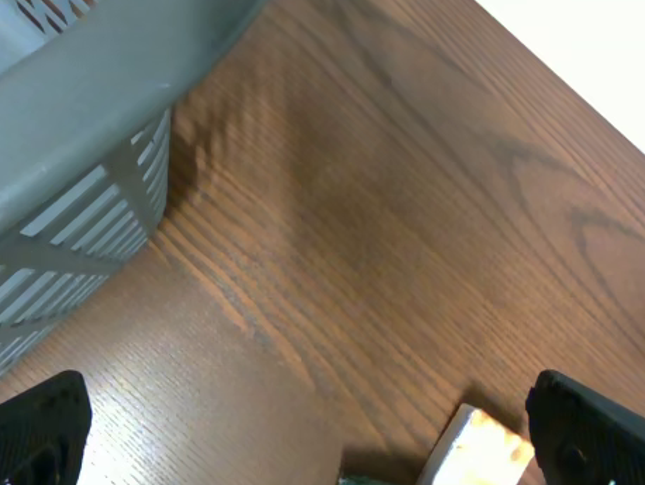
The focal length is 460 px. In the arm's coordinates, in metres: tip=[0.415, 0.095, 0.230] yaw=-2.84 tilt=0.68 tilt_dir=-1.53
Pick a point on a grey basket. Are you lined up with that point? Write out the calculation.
Grey basket: at (9, 164)
Spot straight below the gripper: (233, 348)
Error right in the image ≈ -0.054 m
Error up in the image ≈ 0.042 m
Image right, in the arm's axes = (cos(yaw), sin(yaw)) = (cos(-2.84), sin(-2.84)) = (-0.955, -0.297)
Image up, in the arm's axes = (-sin(yaw), cos(yaw)) = (0.297, -0.955)
Move = error right * image right + error up * image up = -0.054 * (-0.955, -0.297) + 0.042 * (0.297, -0.955) = (0.064, -0.024) m
New position = tip + move = (0.415, 0.095) + (0.064, -0.024) = (0.479, 0.071) m
Distance to move = sqrt(0.064^2 + (-0.024)^2) = 0.068 m
Lined up (within 0.02 m)? 0.068 >= 0.02, so no
